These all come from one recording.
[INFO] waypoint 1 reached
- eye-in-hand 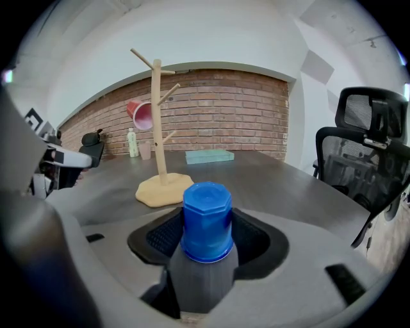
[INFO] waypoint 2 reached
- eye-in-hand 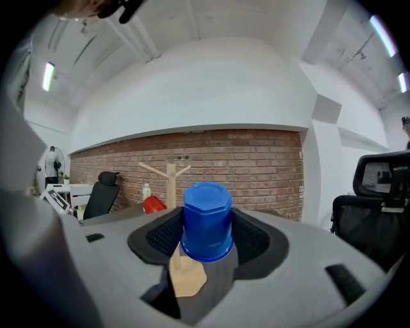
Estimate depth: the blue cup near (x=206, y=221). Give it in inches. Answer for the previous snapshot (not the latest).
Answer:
About 3.4 inches.
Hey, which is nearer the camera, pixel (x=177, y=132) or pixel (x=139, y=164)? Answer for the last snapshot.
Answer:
Pixel (x=139, y=164) is closer to the camera.
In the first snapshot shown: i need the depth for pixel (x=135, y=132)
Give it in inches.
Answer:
Pixel (x=135, y=132) sits about 30.7 inches away.
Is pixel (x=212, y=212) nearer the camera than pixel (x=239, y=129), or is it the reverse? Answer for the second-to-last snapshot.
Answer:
Pixel (x=212, y=212), it seems.
